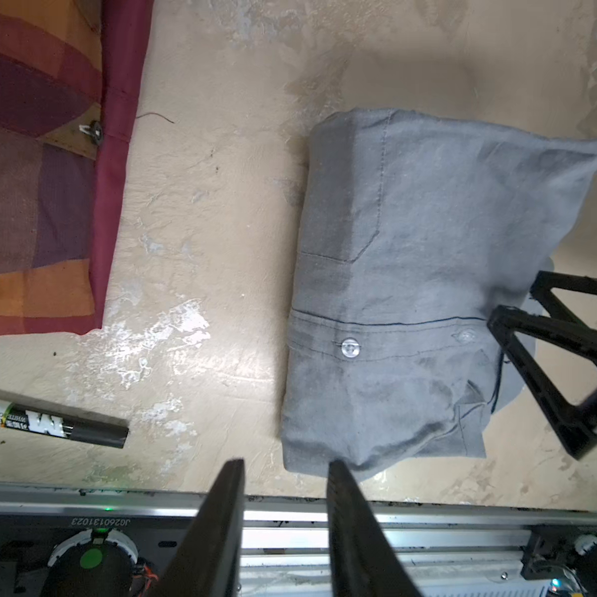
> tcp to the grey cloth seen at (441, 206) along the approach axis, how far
Roughly 134 mm.
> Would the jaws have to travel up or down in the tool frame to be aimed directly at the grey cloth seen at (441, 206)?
Move up.
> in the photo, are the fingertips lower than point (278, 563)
No.
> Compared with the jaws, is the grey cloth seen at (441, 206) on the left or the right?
My answer: right.
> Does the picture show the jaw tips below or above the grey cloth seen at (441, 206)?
In the picture, the jaw tips are below the grey cloth seen at (441, 206).
